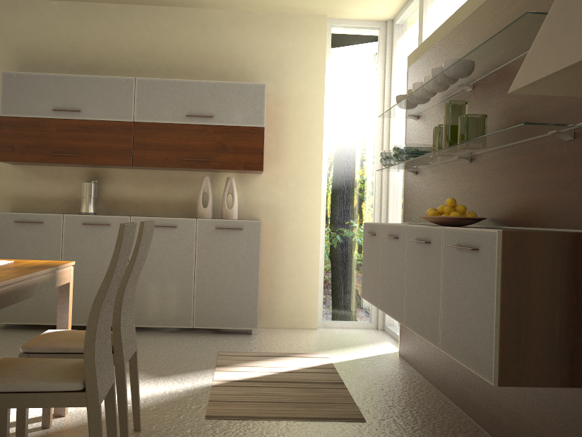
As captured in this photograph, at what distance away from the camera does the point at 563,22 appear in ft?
5.34

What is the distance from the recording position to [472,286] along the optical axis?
253 cm

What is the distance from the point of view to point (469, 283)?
2.57 meters

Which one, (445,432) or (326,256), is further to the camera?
(326,256)

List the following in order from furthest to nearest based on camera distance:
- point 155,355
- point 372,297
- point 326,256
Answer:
1. point 326,256
2. point 155,355
3. point 372,297

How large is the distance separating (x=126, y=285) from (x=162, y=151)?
9.69 ft

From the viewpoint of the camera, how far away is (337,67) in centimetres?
609

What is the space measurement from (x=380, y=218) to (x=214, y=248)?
167cm

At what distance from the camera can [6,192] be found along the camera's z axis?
5.72m

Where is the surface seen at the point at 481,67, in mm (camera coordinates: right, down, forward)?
(949, -753, 3135)

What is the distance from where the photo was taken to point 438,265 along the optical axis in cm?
296

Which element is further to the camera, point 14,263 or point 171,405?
point 171,405

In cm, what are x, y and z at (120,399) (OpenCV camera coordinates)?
(-74, 79, 271)

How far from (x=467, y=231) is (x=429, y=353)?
178 cm

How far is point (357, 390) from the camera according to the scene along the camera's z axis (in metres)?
3.90

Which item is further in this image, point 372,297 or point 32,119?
point 32,119

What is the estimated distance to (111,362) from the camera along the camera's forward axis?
2.45 meters

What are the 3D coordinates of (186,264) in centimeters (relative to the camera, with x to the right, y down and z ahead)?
(-93, 41, 552)

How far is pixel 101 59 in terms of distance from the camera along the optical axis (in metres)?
5.78

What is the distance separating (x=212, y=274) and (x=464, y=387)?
2.64 metres

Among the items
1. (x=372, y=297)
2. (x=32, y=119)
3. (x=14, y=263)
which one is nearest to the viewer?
(x=14, y=263)

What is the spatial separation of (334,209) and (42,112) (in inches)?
111

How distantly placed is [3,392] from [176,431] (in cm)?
113
